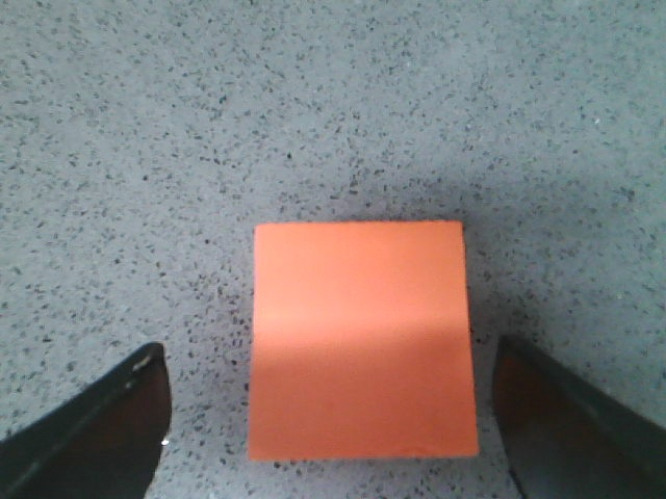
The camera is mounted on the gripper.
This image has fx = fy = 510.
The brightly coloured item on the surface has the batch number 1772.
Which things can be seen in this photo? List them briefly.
Orange block, dark gripper fingers, speckled grey surface
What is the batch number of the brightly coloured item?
Batch number 1772
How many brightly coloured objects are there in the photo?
There is one brightly coloured object.
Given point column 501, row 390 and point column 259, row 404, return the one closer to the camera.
point column 501, row 390
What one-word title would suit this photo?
Block
